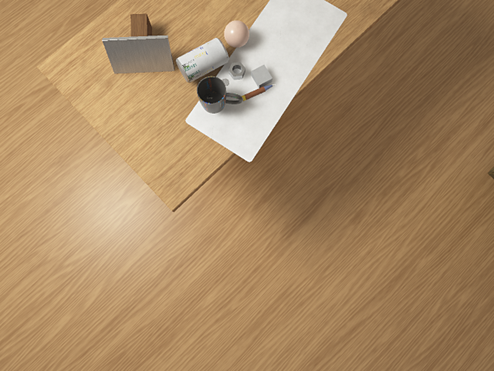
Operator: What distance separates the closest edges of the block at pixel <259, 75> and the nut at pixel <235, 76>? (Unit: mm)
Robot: 17 mm
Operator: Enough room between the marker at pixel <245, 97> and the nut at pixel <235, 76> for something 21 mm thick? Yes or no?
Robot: yes
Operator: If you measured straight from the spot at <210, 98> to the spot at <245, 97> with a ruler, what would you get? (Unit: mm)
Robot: 93 mm
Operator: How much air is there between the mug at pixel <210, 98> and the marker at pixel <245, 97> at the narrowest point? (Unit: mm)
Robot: 17 mm
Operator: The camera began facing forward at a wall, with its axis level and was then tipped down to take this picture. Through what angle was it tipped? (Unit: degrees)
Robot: 80 degrees
